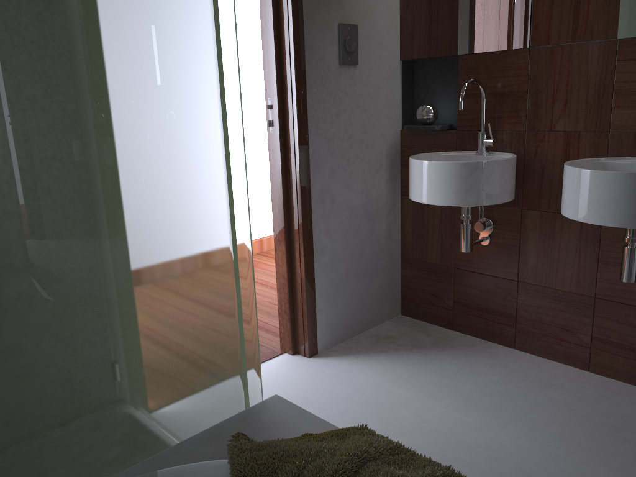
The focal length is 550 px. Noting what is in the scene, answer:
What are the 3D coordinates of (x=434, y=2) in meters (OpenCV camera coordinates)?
(0.51, -1.03, 2.39)

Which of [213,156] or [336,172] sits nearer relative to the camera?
[213,156]

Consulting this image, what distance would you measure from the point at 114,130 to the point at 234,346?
512mm

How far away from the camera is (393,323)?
110 inches

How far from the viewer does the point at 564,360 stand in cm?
229

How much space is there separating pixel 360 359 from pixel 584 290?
3.12 feet

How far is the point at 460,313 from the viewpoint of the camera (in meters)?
2.62

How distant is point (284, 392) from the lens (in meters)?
2.16

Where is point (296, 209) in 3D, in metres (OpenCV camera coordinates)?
(-0.09, -0.12, 2.30)

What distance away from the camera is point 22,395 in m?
0.89

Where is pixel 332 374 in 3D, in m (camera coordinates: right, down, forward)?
(0.06, 0.57, 2.29)

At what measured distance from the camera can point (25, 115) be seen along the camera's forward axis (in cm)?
83

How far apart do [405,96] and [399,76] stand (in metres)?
0.11

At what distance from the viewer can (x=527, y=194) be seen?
226cm

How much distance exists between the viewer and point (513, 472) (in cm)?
165

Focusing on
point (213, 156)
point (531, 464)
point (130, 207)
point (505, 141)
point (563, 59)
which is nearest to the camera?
point (130, 207)

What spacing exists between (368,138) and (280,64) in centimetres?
55

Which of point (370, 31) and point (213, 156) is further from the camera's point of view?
point (370, 31)

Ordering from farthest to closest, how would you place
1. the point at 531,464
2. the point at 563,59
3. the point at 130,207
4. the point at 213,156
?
the point at 563,59
the point at 531,464
the point at 213,156
the point at 130,207

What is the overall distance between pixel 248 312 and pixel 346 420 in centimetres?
93

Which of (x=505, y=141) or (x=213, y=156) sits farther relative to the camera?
(x=505, y=141)

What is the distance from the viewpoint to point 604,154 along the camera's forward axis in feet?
6.62

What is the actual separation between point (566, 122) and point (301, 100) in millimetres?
1022
